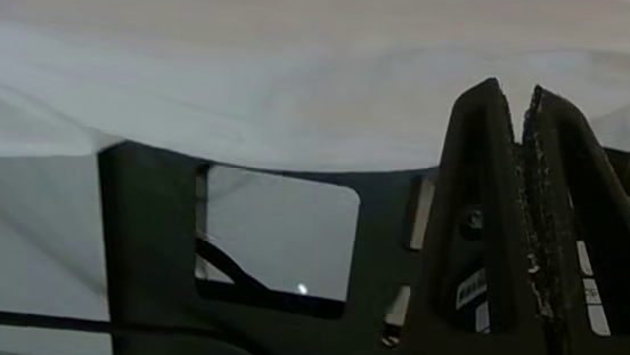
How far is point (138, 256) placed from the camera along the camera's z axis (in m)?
0.306

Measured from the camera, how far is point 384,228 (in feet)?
0.894

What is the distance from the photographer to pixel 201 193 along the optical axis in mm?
288

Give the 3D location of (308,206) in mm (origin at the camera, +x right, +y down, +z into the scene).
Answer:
(-2, 10, 281)

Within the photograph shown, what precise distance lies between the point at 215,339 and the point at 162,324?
0.076ft

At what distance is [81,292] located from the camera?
318 millimetres

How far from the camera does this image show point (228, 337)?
315 millimetres

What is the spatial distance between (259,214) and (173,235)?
34 mm

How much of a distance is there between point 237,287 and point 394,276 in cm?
6.4

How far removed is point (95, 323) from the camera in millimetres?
318

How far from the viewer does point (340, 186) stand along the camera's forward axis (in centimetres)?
27.2

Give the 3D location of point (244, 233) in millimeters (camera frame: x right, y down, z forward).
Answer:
(-25, 21, 293)

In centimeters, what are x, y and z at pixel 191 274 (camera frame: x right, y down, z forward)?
(-4.6, 3.7, 30.4)

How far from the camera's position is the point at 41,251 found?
1.020 feet

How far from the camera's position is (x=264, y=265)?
0.979ft
